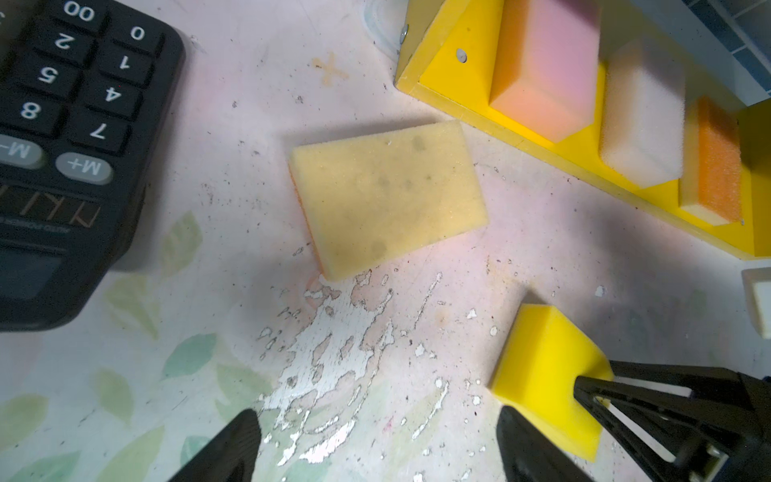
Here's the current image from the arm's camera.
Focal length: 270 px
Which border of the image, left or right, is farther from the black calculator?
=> right
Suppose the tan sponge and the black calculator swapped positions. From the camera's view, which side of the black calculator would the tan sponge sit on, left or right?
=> left
